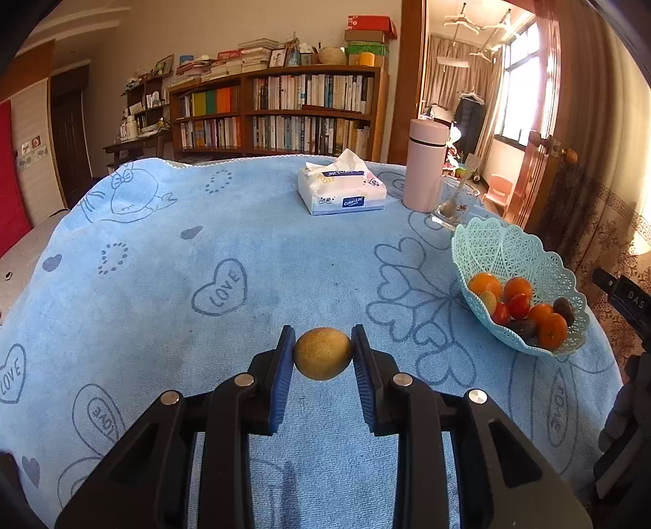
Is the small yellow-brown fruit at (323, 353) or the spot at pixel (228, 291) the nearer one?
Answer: small yellow-brown fruit at (323, 353)
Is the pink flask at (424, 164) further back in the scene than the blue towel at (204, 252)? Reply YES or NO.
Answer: YES.
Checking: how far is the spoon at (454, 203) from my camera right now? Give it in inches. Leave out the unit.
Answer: 13.9
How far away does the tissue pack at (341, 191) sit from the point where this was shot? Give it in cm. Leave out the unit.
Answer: 35.8
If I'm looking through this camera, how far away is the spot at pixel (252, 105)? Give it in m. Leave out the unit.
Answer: 1.283
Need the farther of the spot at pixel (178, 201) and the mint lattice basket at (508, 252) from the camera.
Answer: spot at pixel (178, 201)
